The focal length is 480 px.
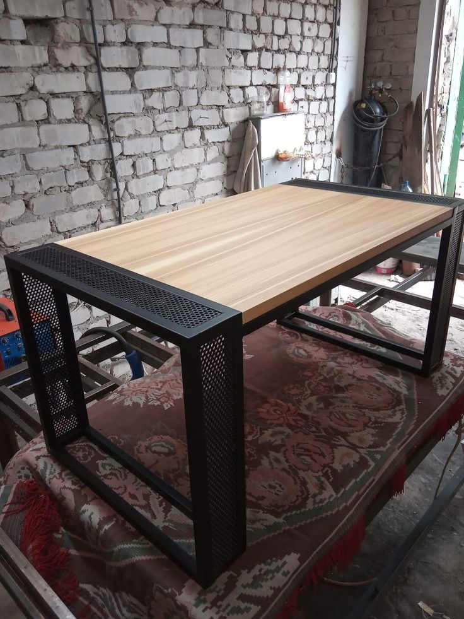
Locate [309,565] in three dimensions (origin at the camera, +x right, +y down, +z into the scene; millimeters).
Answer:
(170, 556, 1055)

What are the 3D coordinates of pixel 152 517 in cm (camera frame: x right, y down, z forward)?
(-19, 49, 115)

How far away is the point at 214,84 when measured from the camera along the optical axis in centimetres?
337

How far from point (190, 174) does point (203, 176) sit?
12 cm

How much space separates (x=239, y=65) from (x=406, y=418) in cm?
298

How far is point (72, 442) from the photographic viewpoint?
4.53ft

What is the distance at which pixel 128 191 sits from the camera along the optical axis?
10.1 feet

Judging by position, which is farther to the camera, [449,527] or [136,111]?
[136,111]

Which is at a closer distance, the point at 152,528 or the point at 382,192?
the point at 152,528

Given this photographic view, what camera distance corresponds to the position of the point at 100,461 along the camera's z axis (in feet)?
4.29

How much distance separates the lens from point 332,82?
175 inches

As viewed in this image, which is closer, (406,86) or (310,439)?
(310,439)

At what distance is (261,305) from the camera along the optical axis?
0.87 metres

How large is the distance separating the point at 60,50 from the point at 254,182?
62.9 inches

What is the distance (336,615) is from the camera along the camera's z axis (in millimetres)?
1693

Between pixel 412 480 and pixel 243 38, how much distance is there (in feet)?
10.2

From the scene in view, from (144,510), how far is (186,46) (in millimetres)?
2932

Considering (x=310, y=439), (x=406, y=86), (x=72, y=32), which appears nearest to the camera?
(x=310, y=439)

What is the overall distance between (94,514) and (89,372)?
3.02 feet

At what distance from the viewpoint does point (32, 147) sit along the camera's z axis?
2555 millimetres

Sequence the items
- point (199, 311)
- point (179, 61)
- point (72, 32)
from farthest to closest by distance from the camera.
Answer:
point (179, 61), point (72, 32), point (199, 311)

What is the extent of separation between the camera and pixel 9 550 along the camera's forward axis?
3.44 feet

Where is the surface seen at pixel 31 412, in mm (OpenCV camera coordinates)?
(-664, 343, 1604)
